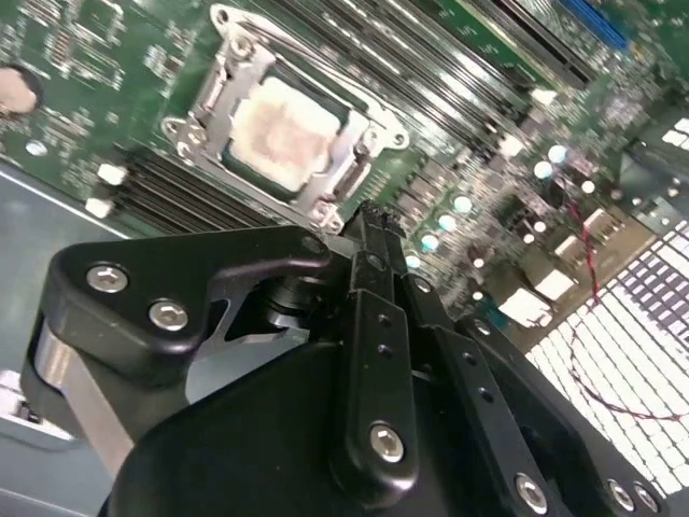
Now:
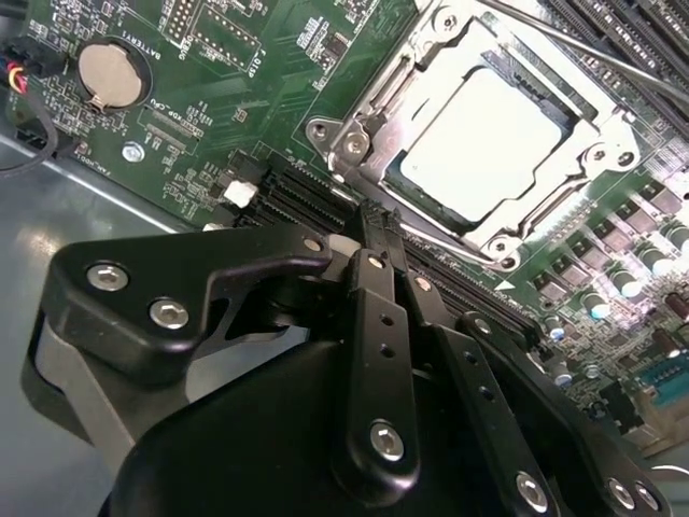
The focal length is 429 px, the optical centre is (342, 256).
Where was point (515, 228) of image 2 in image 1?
[330, 196]
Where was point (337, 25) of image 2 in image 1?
[171, 51]
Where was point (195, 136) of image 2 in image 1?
[81, 134]
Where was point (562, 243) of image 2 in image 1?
hidden
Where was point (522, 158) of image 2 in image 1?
[316, 141]
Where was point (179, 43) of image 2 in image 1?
[61, 67]
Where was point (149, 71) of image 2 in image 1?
[41, 87]
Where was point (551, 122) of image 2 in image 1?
[329, 113]
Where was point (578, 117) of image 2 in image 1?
[350, 109]
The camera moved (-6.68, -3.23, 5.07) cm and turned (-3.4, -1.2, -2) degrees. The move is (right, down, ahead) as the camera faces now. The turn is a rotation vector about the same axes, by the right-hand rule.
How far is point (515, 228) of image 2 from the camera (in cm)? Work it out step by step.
Match in image 1: (330, 196)
Lens distortion: small
With the camera's turn undone = (330, 196) rotated by (3.4, 1.2, 2) degrees = (341, 170)
Shift in x = 341 - 515 = -174 px
Pixels from centre = 341 - 342 = -1 px
Depth = (focal length * move right - pixels from centre * move ahead) / shift = (429 * (-6.68) - (-1) * 5.07) / (-174) = (-2865.72 - (-5.07)) / (-174) = -2860.65 / (-174) = 16.4 cm
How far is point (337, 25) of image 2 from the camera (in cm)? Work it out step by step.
Match in image 1: (171, 51)
Lens distortion: small
With the camera's turn undone = (171, 51) rotated by (3.4, 1.2, 2) degrees = (184, 15)
Shift in x = 184 - 337 = -153 px
Pixels from centre = 184 - 342 = -158 px
Depth = (focal length * move right - pixels from centre * move ahead) / shift = (429 * (-6.68) - (-158) * 5.07) / (-153) = (-2865.72 - (-801.06)) / (-153) = -2064.66 / (-153) = 13.5 cm
